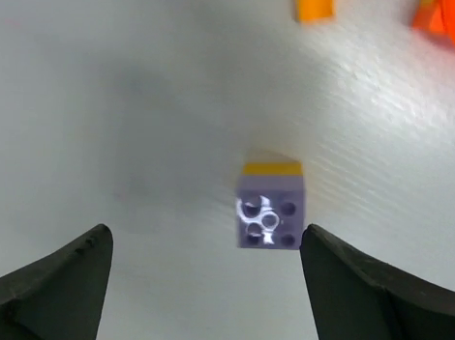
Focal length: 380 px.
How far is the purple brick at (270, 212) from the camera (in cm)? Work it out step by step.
True size ≈ 3.5 cm
Edge pixels: (270, 176), (270, 248)
Apparent size = 248 − 176 = 72 px
Depth = focal length × true size ÷ apparent size = 380 × 3.5 ÷ 72 = 18.5 cm
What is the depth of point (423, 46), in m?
0.178
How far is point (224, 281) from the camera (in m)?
0.241
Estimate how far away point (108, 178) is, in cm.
22.7
